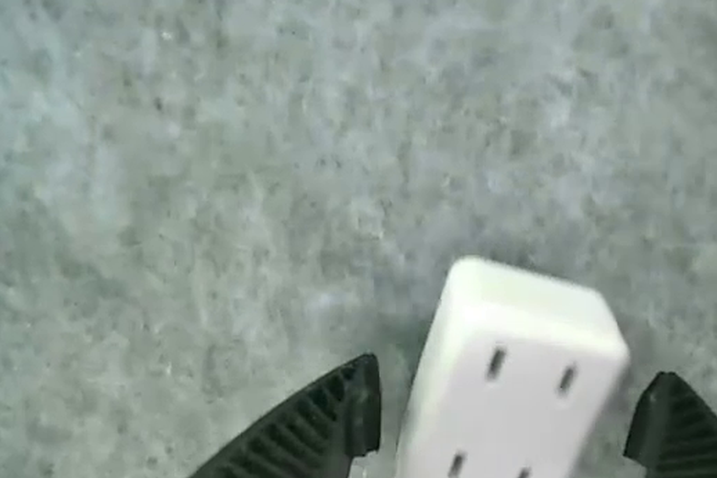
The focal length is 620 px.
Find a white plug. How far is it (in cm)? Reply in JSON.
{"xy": [526, 356], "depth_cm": 10.1}
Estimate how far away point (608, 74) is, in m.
0.115
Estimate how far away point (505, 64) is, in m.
0.114
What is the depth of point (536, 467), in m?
0.110
